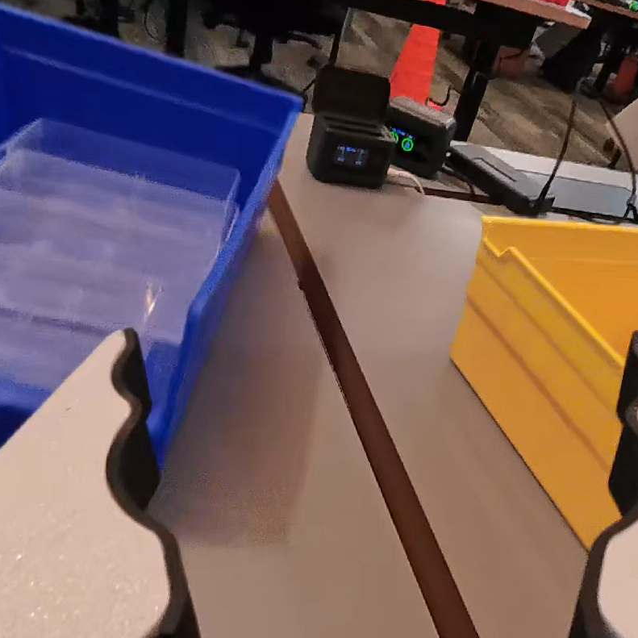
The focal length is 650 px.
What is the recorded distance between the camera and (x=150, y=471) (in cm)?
10.8

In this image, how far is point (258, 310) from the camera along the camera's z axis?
0.438 m

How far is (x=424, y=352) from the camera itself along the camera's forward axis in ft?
1.466

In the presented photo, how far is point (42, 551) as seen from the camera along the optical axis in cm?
7.9

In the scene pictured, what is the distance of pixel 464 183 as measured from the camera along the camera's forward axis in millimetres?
736

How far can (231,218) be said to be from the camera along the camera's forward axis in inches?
18.53

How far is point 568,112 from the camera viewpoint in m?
4.325

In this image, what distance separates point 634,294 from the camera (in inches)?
18.74
